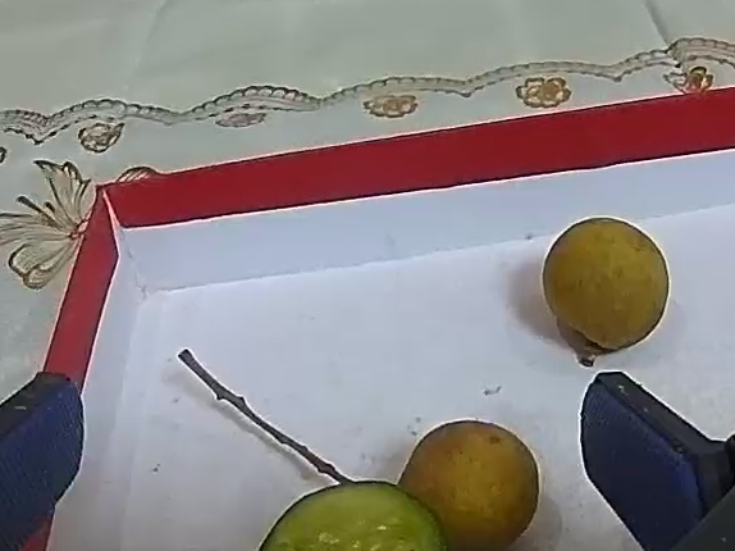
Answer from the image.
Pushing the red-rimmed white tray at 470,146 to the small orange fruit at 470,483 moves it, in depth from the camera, closer
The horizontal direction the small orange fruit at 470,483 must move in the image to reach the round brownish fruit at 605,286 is right.
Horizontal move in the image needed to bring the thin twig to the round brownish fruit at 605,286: right.
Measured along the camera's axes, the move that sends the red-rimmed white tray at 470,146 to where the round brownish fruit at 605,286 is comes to 0.02 meters right, 0.03 meters down and 0.04 meters back.
